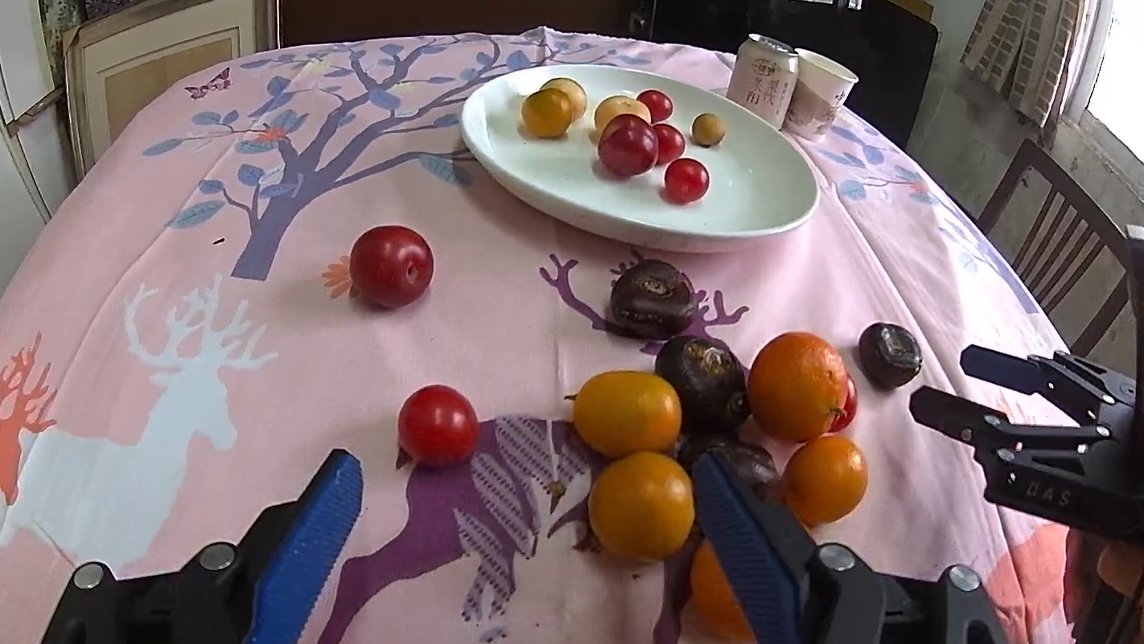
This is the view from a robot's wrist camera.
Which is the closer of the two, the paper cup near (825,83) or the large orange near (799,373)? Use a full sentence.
Between the paper cup near (825,83) and the large orange near (799,373), the one more in the foreground is the large orange.
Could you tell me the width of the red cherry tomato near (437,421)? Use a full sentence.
Side to side, the width of the red cherry tomato near (437,421) is about 2.8 centimeters.
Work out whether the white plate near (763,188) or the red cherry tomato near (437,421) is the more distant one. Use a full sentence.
Between the white plate near (763,188) and the red cherry tomato near (437,421), the more distant from the lens is the white plate.
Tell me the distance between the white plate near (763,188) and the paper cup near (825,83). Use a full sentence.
The Euclidean distance from the white plate near (763,188) to the paper cup near (825,83) measures 18.6 centimeters.
